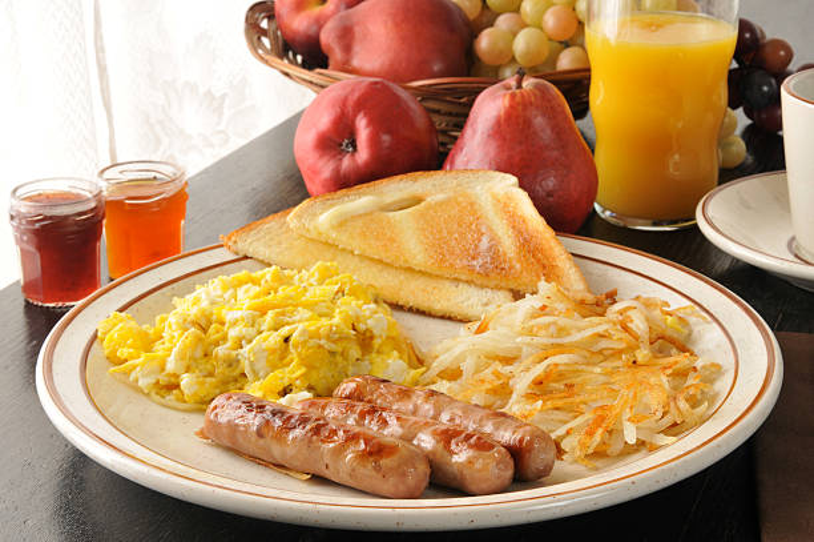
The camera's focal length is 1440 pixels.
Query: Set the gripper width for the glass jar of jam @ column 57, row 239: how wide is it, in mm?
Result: Probably around 37 millimeters.
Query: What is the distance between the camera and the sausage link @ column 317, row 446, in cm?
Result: Close to 46.8 centimeters.
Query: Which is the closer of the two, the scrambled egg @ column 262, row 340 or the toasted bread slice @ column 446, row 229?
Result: It's the scrambled egg.
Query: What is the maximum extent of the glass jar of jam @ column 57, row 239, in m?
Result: Around 0.055 meters long.
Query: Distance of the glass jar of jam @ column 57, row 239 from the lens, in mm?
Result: Somewhere near 624 millimeters.
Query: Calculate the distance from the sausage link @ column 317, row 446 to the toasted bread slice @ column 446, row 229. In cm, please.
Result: About 20.4 centimeters, straight-line.
